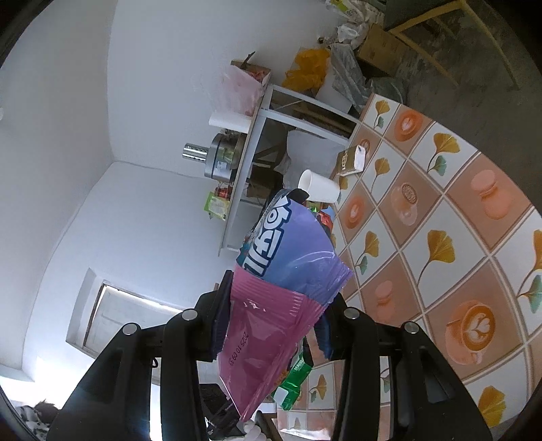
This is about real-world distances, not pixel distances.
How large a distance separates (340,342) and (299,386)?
0.914 ft

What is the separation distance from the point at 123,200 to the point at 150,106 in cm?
122.4

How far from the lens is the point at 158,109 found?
192.8cm

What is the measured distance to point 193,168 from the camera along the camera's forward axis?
2620 millimetres

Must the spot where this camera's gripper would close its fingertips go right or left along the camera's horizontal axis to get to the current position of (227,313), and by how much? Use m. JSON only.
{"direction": "left", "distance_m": 0.020}

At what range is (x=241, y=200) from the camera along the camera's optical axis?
193.6 centimetres

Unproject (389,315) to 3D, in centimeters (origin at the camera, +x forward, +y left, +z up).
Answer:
(21.8, -15.7, -11.9)

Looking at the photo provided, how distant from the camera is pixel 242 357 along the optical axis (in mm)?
84

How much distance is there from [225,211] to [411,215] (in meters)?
1.317

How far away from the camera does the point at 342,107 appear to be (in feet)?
4.171

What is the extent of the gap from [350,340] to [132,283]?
2.287 meters

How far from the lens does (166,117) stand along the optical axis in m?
2.024

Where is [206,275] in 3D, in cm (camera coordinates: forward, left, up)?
(202.2, 63.8, -52.3)

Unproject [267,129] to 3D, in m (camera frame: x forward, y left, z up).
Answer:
(1.914, 0.015, 0.941)

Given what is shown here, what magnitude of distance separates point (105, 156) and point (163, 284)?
2.189 metres

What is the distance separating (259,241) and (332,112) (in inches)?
62.18

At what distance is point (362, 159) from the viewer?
37.5cm

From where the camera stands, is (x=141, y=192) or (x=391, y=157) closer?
(x=391, y=157)

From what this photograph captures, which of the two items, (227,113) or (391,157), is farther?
(227,113)

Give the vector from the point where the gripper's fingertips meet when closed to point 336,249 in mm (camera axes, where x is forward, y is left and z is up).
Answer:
(283, -138, -15)

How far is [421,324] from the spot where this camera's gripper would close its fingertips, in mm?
187

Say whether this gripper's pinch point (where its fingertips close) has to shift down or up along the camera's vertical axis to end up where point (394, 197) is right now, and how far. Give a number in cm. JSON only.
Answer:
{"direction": "up", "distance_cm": 7.6}

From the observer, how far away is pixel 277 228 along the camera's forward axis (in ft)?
0.299

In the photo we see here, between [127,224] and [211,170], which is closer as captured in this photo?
[211,170]

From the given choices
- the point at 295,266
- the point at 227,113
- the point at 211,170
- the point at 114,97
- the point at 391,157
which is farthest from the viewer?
the point at 114,97

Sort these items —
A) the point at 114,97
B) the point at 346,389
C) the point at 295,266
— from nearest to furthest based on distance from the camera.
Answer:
the point at 346,389 < the point at 295,266 < the point at 114,97

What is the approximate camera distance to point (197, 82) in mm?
1699
